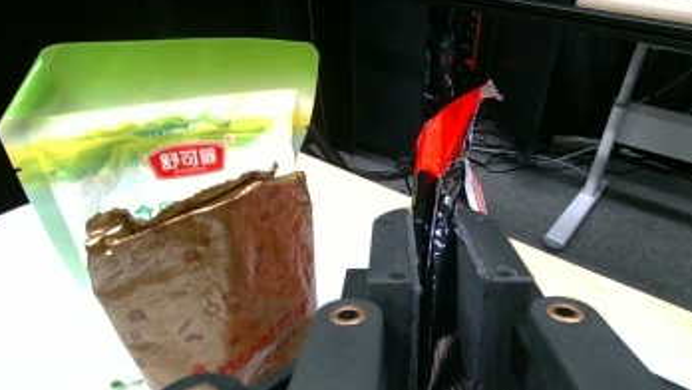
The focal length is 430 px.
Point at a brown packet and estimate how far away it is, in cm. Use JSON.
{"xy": [201, 271], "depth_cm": 15.7}
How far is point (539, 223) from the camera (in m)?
1.520
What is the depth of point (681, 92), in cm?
158.6
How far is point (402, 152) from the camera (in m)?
1.746
